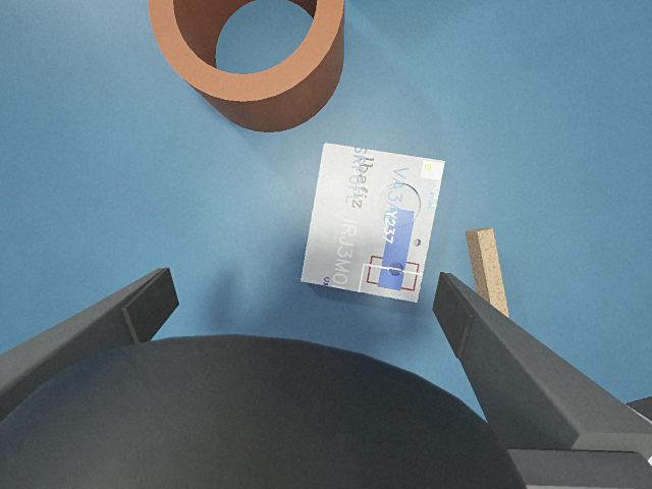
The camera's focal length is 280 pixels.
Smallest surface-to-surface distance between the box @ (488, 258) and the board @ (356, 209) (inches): 1.0
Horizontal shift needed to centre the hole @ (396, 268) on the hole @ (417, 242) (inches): 0.9
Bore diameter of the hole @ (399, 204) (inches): 1.1
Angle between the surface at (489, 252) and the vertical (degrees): 90
